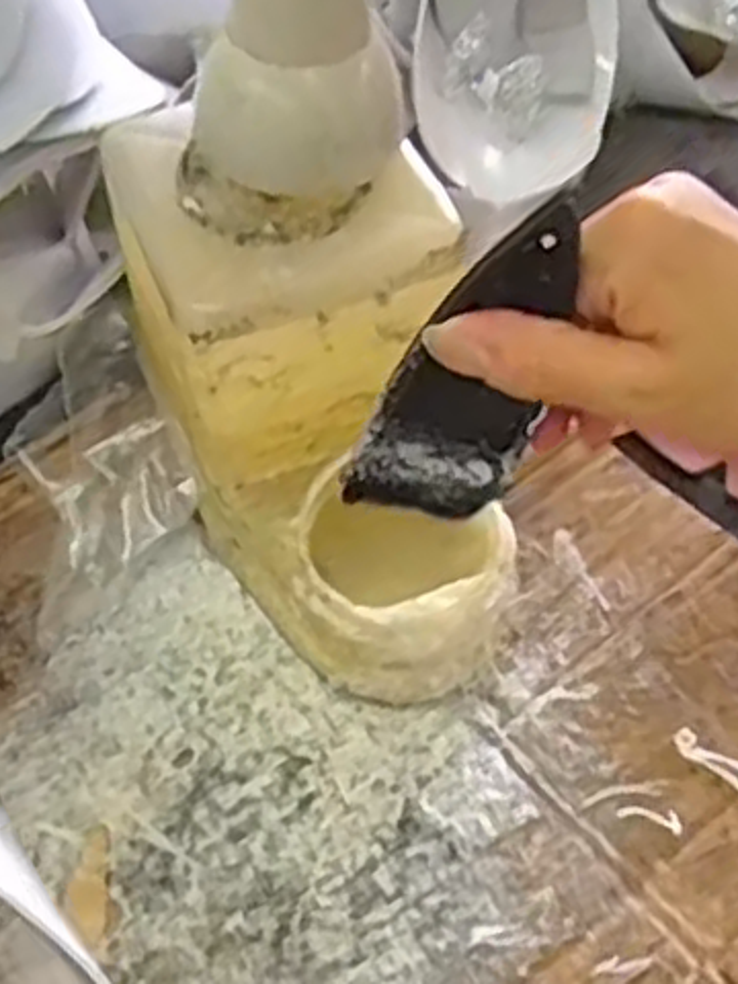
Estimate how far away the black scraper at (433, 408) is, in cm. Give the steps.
Edges: (566, 194), (409, 508)
Actual size ≈ 9.8 cm
Apparent size = sqrt((566 - 409)^2 + (508 - 194)^2) = 351 px
Focal length ≈ 1230 px
Depth = focal length * actual size / apparent size = 1230 * 9.8 / 351 = 34.3 cm
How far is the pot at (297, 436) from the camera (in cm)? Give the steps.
Edges: (192, 110), (298, 652)
Actual size ≈ 19.3 cm
Apparent size = sqrt((298 - 192)^2 + (652 - 110)^2) = 552 px
Depth = focal length * actual size / apparent size = 1230 * 19.3 / 552 = 43.0 cm
